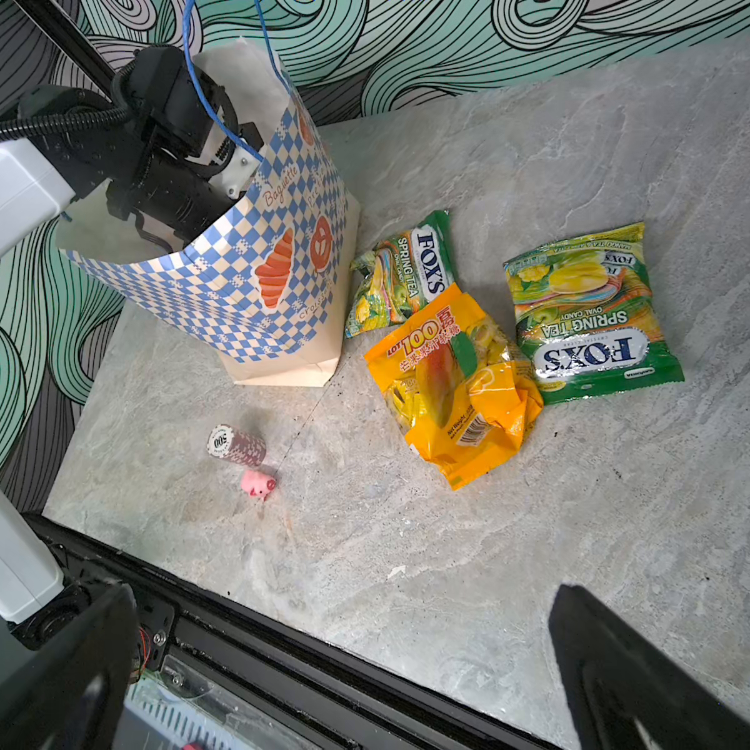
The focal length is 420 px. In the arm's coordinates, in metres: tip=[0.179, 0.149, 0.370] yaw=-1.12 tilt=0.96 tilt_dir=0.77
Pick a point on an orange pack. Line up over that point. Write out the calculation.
Orange pack: pixel (452, 377)
Spot straight below the gripper: (496, 581)
Gap right in the picture ~ -0.009 m
Gap up in the picture ~ 0.171 m
Picture right, in the arm's axes = (cos(yaw), sin(yaw)) = (cos(-1.12), sin(-1.12)) = (0.436, -0.900)
Picture up, in the arm's axes = (-sin(yaw), cos(yaw)) = (0.900, 0.436)
Move = gap right * picture right + gap up * picture up = -0.009 * (0.436, -0.900) + 0.171 * (0.900, 0.436) = (0.150, 0.083) m
Target = tip + move = (0.179, 0.149) + (0.150, 0.083) = (0.329, 0.232) m
Distance to move = sqrt(0.150**2 + 0.083**2) = 0.171 m
Lined up to begin with (within 0.02 m)? 0.171 >= 0.02, so no
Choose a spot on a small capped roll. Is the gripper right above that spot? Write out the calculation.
Small capped roll: pixel (235, 444)
Spot straight below the gripper: (496, 581)
Gap right in the picture ~ -0.276 m
Gap up in the picture ~ 0.140 m
Picture right, in the arm's axes = (cos(yaw), sin(yaw)) = (cos(-1.12), sin(-1.12)) = (0.436, -0.900)
Picture up, in the arm's axes = (-sin(yaw), cos(yaw)) = (0.900, 0.436)
Move = gap right * picture right + gap up * picture up = -0.276 * (0.436, -0.900) + 0.140 * (0.900, 0.436) = (0.006, 0.309) m
Target = tip + move = (0.179, 0.149) + (0.006, 0.309) = (0.185, 0.458) m
Distance to move = sqrt(0.006**2 + 0.309**2) = 0.309 m
Lined up (within 0.02 m)? 0.309 >= 0.02, so no
